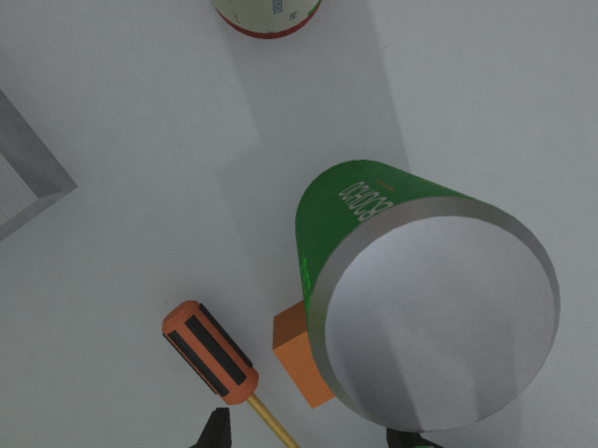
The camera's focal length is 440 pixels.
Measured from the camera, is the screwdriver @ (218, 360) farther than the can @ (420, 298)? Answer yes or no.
Yes
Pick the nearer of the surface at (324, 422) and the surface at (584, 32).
Pretty sure it's the surface at (584, 32).
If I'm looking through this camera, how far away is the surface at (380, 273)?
The camera is 4.2 in from the surface at (380, 273).
